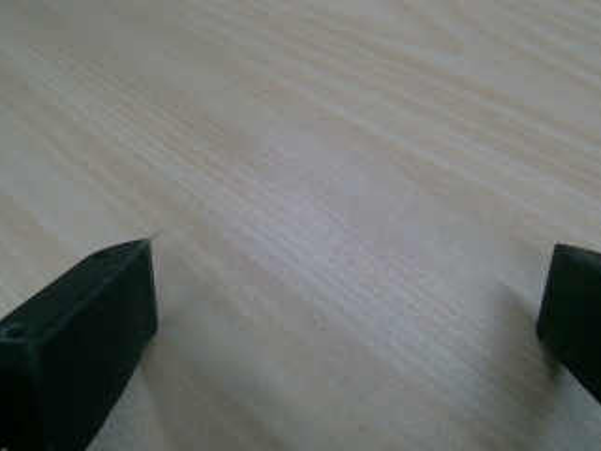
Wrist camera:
Estimate the camera's range to the spot at (271, 155). I need it in mm. Roughly is fine. Say it as you would aloud.
one hundred twenty-two millimetres
Along the viewing direction, how far away is the spot at (523, 77) in mm? Roughly is fine. Say it as you would aloud.
one hundred thirty-six millimetres
Please report the distance between the lens and the spot at (451, 363). I need it in mm. Roughly is fine. Say it as you would aloud.
ninety-four millimetres
